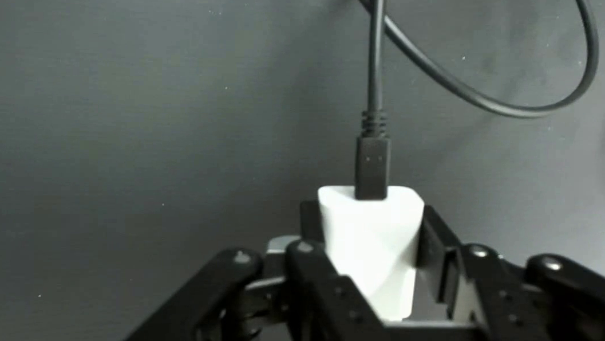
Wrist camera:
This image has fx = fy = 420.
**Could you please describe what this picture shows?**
A black robotic gripper is holding a white object with a black lead plugged into its end, above a plain dark grey surface.

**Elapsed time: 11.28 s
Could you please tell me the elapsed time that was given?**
The elapsed time given is 11.28 s.

**How far does the spot at (x=200, y=277) sit from the white block seen at (x=374, y=234), in cm? Roughly is fine.**
7 cm

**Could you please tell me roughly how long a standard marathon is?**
About 42.2 kilometres

**Check whether the distance from the camera to the spot at (x=403, y=286) is below 10 cm. Return a boolean.**
False

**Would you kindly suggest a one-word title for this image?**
Gripping

**The white block seen at (x=374, y=234) and the spot at (x=165, y=224): how much farther off is the second one, in cm? Roughly is fine.**
16 cm

**How far is the spot at (x=253, y=98) from where the picture was taken, in cm? Roughly is fine.**
28 cm

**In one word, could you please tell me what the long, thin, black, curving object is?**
Cable

